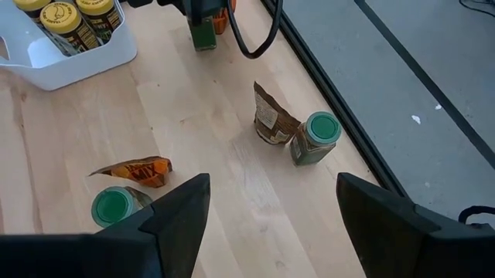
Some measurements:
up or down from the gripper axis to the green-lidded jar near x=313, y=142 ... Down
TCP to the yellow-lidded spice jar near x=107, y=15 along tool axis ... 32.9 centimetres
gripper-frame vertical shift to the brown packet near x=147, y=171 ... 10.5 centimetres down
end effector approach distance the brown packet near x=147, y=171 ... 20.9 centimetres
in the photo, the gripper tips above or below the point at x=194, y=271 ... Above
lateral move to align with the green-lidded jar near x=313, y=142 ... 7.1 centimetres to the right
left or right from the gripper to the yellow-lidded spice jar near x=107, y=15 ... Left
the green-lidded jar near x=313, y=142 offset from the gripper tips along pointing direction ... 19.9 centimetres
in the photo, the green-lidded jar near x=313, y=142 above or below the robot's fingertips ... Above
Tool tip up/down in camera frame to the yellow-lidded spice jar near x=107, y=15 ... Up
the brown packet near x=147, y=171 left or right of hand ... Left
